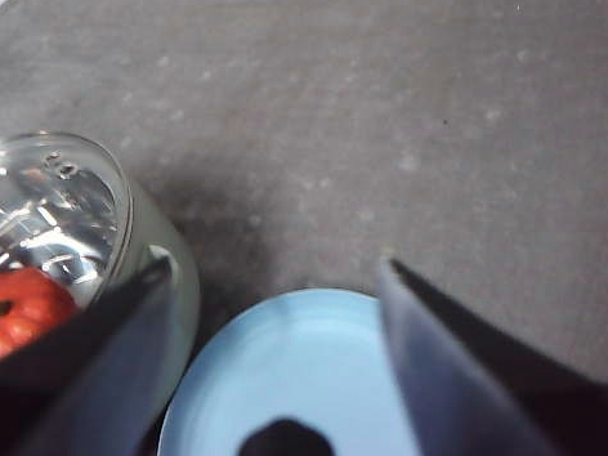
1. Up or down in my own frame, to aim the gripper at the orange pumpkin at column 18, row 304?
down
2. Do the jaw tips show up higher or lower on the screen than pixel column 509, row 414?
higher
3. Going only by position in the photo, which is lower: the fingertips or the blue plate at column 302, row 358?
the blue plate at column 302, row 358
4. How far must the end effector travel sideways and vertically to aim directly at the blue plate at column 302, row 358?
right 1.9 cm, down 21.4 cm
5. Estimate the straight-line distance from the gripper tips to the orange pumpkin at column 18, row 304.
32.1 cm
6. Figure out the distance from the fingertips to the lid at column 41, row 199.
38.5 cm
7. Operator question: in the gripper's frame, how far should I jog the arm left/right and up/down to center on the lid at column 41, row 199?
left 18.8 cm, down 12.8 cm
